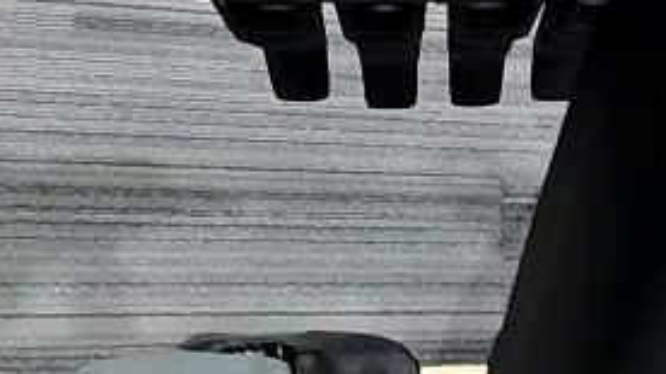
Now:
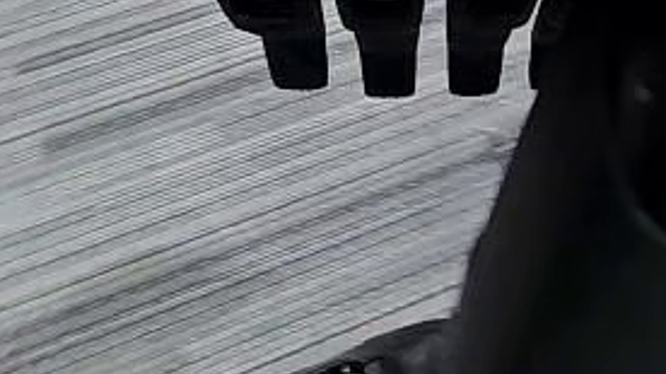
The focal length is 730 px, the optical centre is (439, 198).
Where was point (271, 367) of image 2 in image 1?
[208, 320]
